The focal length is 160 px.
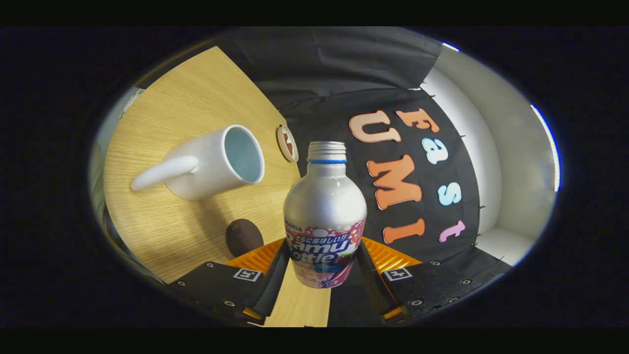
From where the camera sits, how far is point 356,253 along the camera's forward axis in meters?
0.13

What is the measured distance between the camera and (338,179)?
111 mm

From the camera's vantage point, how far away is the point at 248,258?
97 mm

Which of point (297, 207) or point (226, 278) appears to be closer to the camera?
point (226, 278)

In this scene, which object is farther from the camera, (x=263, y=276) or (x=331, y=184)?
(x=331, y=184)

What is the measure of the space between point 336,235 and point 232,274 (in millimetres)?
76

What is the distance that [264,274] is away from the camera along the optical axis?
7.7 centimetres

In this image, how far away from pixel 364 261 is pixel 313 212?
6.3cm

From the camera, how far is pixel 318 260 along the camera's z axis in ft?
0.36

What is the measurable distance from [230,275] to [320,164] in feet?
0.34

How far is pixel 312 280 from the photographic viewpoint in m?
0.12

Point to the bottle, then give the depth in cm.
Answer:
(325, 216), 10.0 cm

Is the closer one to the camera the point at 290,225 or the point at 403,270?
the point at 403,270

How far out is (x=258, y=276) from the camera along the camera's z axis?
6.9cm

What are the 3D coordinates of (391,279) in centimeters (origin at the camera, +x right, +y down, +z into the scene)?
(4.1, 6.4, 6.5)

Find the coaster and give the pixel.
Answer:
[288,143]

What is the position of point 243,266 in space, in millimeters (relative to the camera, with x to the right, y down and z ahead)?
(-53, 69, 85)

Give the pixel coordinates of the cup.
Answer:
(211, 164)

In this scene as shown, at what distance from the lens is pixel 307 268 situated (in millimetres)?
117

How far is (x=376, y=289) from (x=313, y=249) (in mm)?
58
